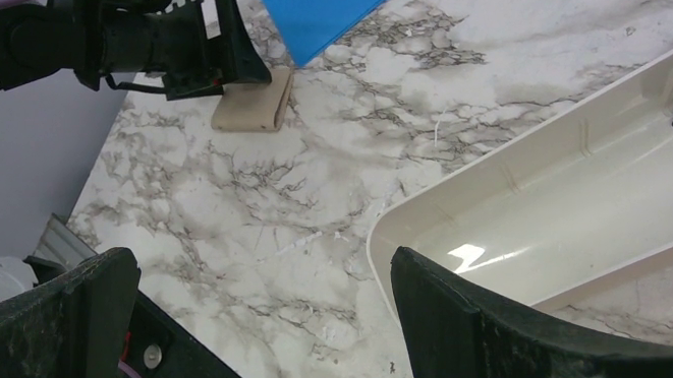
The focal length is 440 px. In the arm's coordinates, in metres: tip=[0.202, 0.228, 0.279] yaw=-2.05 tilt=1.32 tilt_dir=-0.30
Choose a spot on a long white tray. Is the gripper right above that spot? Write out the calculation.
Long white tray: pixel (581, 198)
Going straight down, the gripper lands at: (461, 329)
Error right in the image ≈ 0.101 m
Error up in the image ≈ 0.087 m
Image right, in the arm's axes = (cos(yaw), sin(yaw)) = (cos(-2.05), sin(-2.05)) = (-0.461, -0.887)
Image up, in the arm's axes = (-sin(yaw), cos(yaw)) = (0.887, -0.461)
Move = error right × image right + error up × image up = 0.101 × (-0.461, -0.887) + 0.087 × (0.887, -0.461) = (0.031, -0.130) m
Goal = tip + move = (0.202, 0.228) + (0.031, -0.130) = (0.233, 0.098) m
Length of the move = √(0.031² + (-0.130)²) = 0.134 m
Lined up (within 0.02 m)? 0.134 ≥ 0.02, so no
